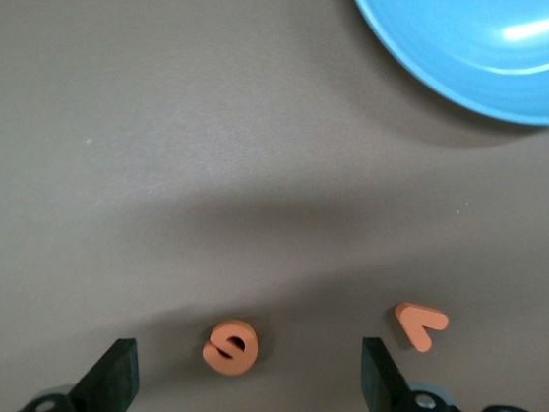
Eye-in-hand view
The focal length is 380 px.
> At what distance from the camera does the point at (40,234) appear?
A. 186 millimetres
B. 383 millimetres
A.
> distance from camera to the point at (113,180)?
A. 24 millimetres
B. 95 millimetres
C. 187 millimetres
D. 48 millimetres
C.
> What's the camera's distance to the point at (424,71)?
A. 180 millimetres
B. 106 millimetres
A.
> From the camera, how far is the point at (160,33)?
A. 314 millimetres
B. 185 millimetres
B.
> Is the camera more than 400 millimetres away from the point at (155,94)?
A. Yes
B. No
B.
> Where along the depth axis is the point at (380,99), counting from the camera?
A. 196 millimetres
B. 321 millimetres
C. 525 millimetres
A.
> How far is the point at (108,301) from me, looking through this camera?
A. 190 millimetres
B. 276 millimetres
A.
